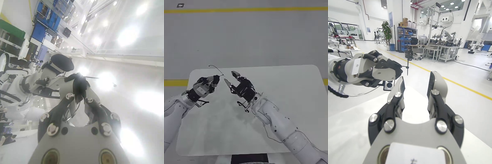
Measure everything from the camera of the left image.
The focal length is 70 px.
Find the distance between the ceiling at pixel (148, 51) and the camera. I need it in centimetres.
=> I'd say 300.1 centimetres.
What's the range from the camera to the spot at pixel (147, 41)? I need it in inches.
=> Somewhere near 120.1 inches.
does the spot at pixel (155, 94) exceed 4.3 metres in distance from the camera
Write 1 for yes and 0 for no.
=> 0
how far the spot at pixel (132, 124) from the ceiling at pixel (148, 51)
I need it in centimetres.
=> approx 319.4 centimetres
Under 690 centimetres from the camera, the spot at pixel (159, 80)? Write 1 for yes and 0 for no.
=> 1
